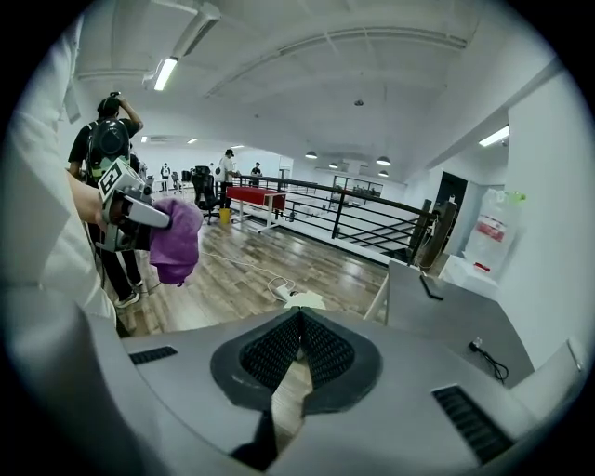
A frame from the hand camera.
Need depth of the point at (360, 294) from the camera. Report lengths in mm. around 1475 millimetres
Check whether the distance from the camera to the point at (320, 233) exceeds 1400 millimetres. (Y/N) Y
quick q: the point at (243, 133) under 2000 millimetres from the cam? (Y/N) N
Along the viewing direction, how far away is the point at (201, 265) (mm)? around 1523 millimetres
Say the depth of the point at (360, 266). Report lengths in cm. around 203 centimetres
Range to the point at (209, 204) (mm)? around 2572 millimetres
